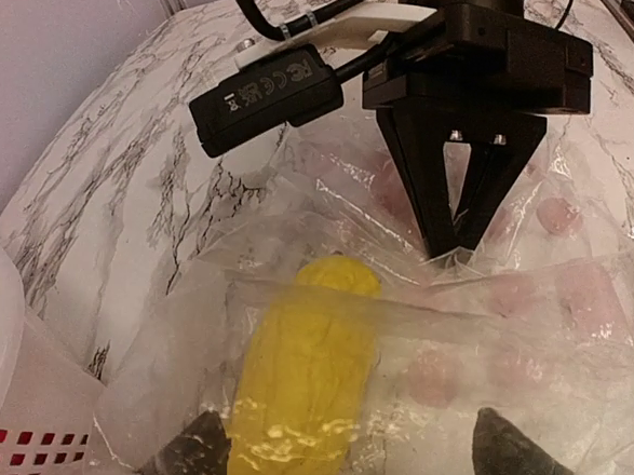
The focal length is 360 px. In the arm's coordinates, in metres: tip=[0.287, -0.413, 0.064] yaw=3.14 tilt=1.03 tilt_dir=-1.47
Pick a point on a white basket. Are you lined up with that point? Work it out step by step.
White basket: at (44, 396)
Going straight down, the gripper lands at: (374, 439)
Offset right in the picture: about -0.111 m
Offset up in the picture: about -0.001 m
Picture right, in the arm's axes = (cos(yaw), sin(yaw)) = (cos(3.14), sin(3.14)) = (-1.000, 0.002)
Picture up, in the arm's axes = (-sin(yaw), cos(yaw)) = (-0.002, -1.000)
Move = offset right * picture right + offset up * picture up = -0.111 * (-1.000, 0.002) + (-0.001) * (-0.002, -1.000) = (0.111, 0.001) m
New position = tip + move = (0.287, -0.413) + (0.111, 0.001) = (0.398, -0.412) m
Distance to move = sqrt(0.111^2 + 0.001^2) = 0.111 m
Lined up (within 0.02 m)? 0.111 >= 0.02, so no
